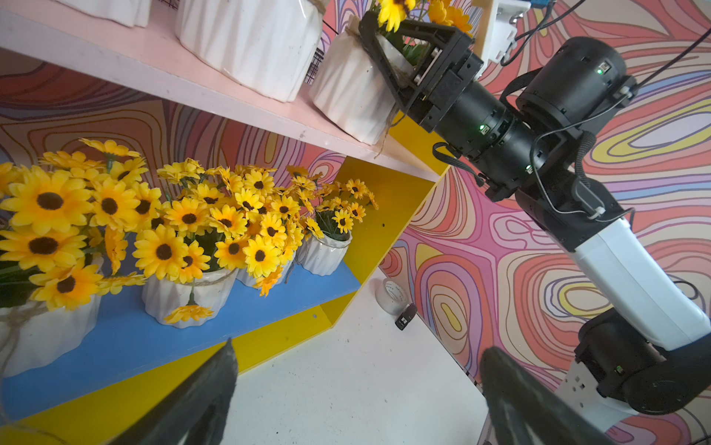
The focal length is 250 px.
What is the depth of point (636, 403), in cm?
29.1
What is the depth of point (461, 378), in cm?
68.6
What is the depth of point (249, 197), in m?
0.269
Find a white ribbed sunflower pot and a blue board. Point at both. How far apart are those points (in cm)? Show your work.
White ribbed sunflower pot: at (255, 39), depth ≈ 16.1 cm
Blue board: at (129, 345), depth ≈ 24.8 cm
Difference across the image ≈ 27.9 cm
Depth difference = 24.8 - 16.1 = 8.7 cm
Straight-line distance = √(difference across the image² + depth difference²) = √(27.9² + 8.7²) = 29.2 cm
